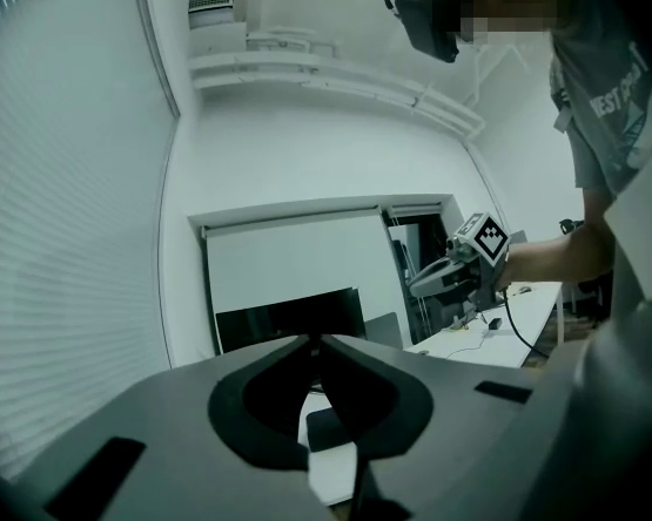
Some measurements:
Estimate depth: point (x=475, y=176). In cm, please. Just the number.
181
I'd like the distance from the camera to point (x=329, y=87). In cm, please. Just the number.
110
Looking at this photo, is point (x=297, y=255) farther from the camera than point (x=378, y=242)? (yes/no)
no
What's the distance to point (x=423, y=143) from the camera position (cm)? Just the number.
161
If you stretched a string from point (x=421, y=204) straight to point (x=378, y=242), how long would it be (cm)? Just the number.
71
whether point (x=421, y=204) is farther from the viewer than point (x=318, y=272)
(yes/no)
yes
How far apart, point to point, are point (x=318, y=272) and point (x=329, y=87) (cm)? Just the number.
152
